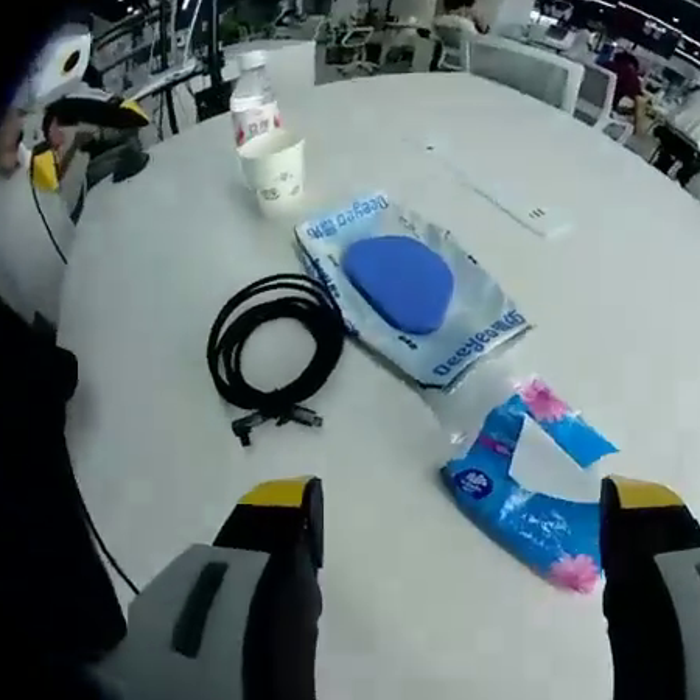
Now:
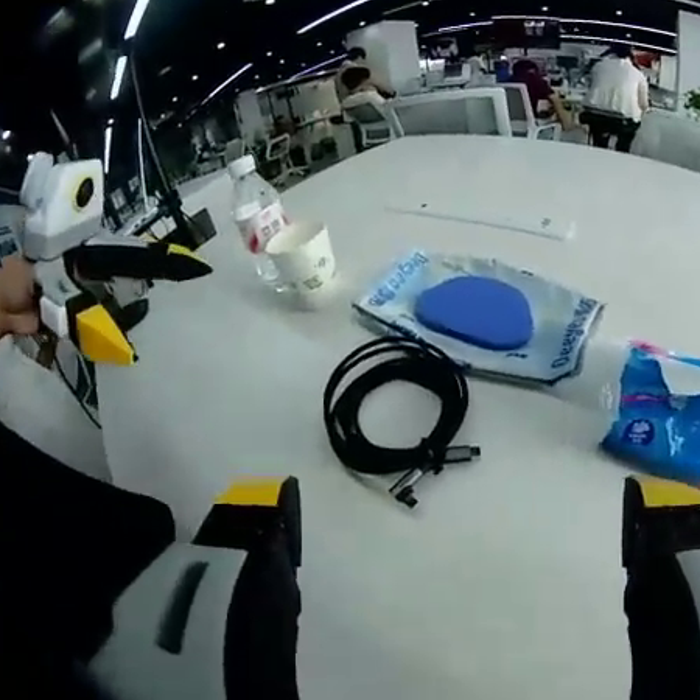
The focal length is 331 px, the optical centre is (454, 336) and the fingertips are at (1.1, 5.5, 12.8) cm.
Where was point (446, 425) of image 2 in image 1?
[305, 384]
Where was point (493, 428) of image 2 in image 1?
[349, 406]
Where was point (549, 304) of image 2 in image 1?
[475, 302]
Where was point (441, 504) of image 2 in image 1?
[269, 454]
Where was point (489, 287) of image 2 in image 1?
[425, 259]
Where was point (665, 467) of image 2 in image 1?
[492, 529]
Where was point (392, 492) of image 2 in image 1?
[234, 425]
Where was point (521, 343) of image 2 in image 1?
[421, 331]
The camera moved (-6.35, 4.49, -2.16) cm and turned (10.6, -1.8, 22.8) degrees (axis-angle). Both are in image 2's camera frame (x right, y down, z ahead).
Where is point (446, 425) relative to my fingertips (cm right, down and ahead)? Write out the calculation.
Same point in image 1: (305, 384)
Lens distortion: too large to triangulate
Depth by eye ~ 21.4 cm
Right of the camera = (x - centre x) * depth / focal length = (446 - 454) * 21.4 / 331 = -0.5 cm
Down from the camera = (y - centre y) * depth / focal length = (425 - 336) * 21.4 / 331 = 5.8 cm
From the fingertips = (right, down, depth) - fingertips = (-0.5, 5.8, 21.4) - (1.1, 5.5, 12.8) = (-1.6, 0.3, 8.6) cm
Would closing now pinch that exact spot? no
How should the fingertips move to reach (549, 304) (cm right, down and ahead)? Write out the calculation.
Same point in image 1: (475, 302)
Lens distortion: small
Without the rotation = (475, 302) rotated by (-10.6, 1.8, -22.8) degrees = (482, 354)
Disparity in x = 482 - 549 = -67 px
Pixels from centre = 482 - 454 = 28 px
Depth = (focal length * move right - pixels from centre * move ahead) / disparity = (331 * (-6.35) - 28 * (-2.16)) / (-67) = (-2101.85 - (-60.48)) / (-67) = -2041.37 / (-67) = 30.5 cm
Right of the camera ~ 9.1 cm
Down from the camera ~ -3.0 cm
From the fingertips = (right, down, depth) - fingertips = (9.1, -3.0, 30.5) - (1.1, 5.5, 12.8) = (8.0, -8.5, 17.7) cm
Would closing now pinch that exact spot? no
